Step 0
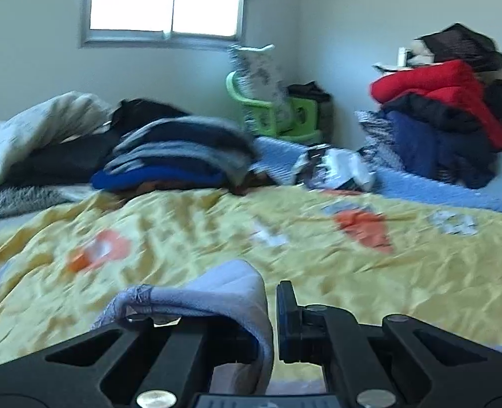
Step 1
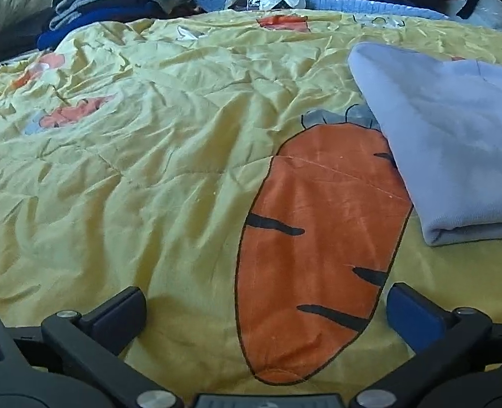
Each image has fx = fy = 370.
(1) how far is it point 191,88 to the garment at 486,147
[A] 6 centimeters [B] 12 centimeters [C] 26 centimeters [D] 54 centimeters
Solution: C
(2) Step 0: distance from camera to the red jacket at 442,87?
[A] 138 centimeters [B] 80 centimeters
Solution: A
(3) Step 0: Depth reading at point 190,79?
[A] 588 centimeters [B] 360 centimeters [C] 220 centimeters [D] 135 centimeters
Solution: C
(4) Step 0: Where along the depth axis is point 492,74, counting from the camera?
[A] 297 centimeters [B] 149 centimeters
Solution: B
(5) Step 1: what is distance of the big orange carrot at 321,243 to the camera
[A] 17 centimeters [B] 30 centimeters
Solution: A
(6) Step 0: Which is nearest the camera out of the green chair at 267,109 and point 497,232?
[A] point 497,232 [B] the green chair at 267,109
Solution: A
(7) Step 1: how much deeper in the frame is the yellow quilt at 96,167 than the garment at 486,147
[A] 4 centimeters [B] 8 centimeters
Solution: A
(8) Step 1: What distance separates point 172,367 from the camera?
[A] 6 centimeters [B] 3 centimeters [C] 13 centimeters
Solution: C
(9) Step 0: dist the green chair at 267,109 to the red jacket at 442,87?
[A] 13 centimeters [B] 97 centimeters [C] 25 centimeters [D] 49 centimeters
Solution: B
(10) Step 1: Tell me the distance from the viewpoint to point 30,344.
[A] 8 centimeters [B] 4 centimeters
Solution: A
